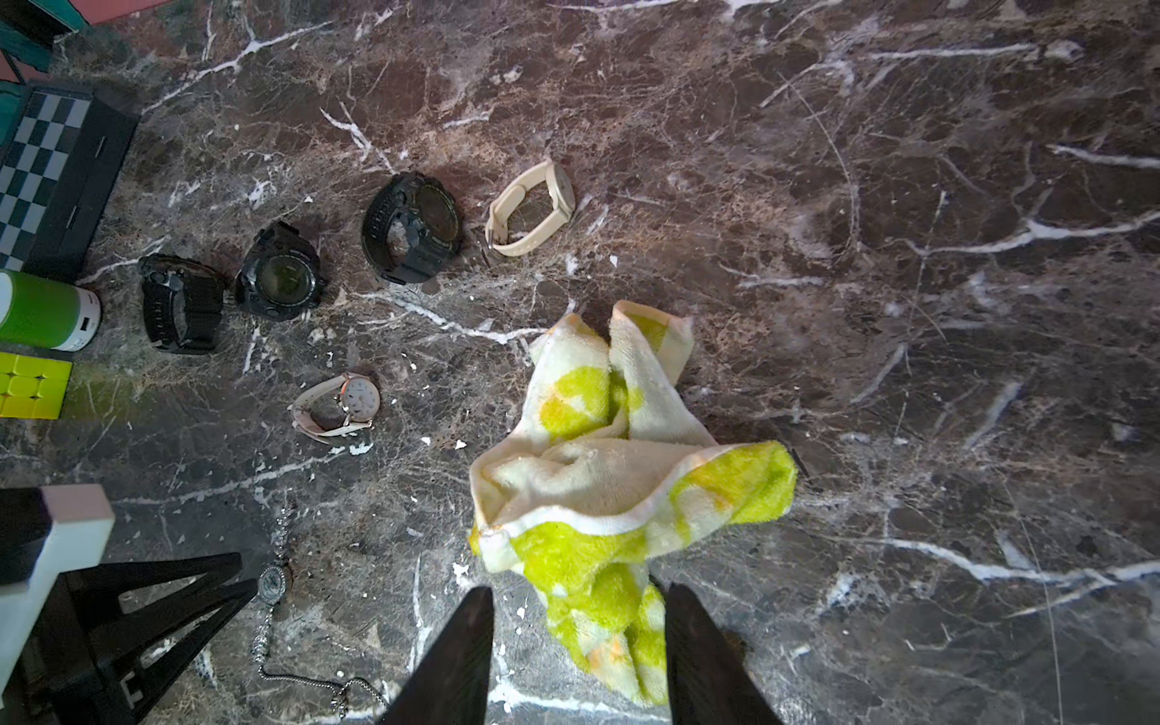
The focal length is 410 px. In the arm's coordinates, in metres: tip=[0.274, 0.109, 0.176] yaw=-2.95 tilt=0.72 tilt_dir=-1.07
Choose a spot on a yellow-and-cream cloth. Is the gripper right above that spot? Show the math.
Yellow-and-cream cloth: at (609, 479)
Where the gripper would land: (629, 539)
Error right in the picture ≈ -0.010 m
Error up in the picture ≈ 0.024 m
Picture right, in the arm's axes = (cos(yaw), sin(yaw)) = (cos(-2.95), sin(-2.95)) = (-0.982, -0.190)
Picture up, in the arm's axes = (-sin(yaw), cos(yaw)) = (0.190, -0.982)
Move = error right * picture right + error up * picture up = -0.010 * (-0.982, -0.190) + 0.024 * (0.190, -0.982) = (0.014, -0.022) m
Target = tip + move = (0.274, 0.109) + (0.014, -0.022) = (0.288, 0.087) m
Length of the move = sqrt(0.014^2 + (-0.022)^2) = 0.026 m
Lined up (within 0.02 m)? 0.026 >= 0.02, so no
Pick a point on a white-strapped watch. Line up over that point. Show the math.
White-strapped watch: at (550, 174)
Where the gripper would land: (629, 539)
Error right in the picture ≈ -0.051 m
Error up in the picture ≈ 0.204 m
Picture right, in the arm's axes = (cos(yaw), sin(yaw)) = (cos(-2.95), sin(-2.95)) = (-0.982, -0.190)
Picture up, in the arm's axes = (-sin(yaw), cos(yaw)) = (0.190, -0.982)
Move = error right * picture right + error up * picture up = -0.051 * (-0.982, -0.190) + 0.204 * (0.190, -0.982) = (0.089, -0.191) m
Target = tip + move = (0.274, 0.109) + (0.089, -0.191) = (0.363, -0.082) m
Length of the move = sqrt(0.089^2 + (-0.191)^2) = 0.211 m
Lined up before the move (within 0.02 m)? 0.211 >= 0.02, so no
